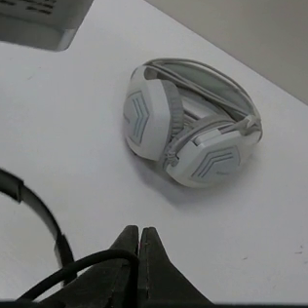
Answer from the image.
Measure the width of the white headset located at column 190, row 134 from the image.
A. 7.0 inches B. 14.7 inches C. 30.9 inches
A.
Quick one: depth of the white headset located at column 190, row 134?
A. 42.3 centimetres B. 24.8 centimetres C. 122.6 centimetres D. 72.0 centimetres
A.
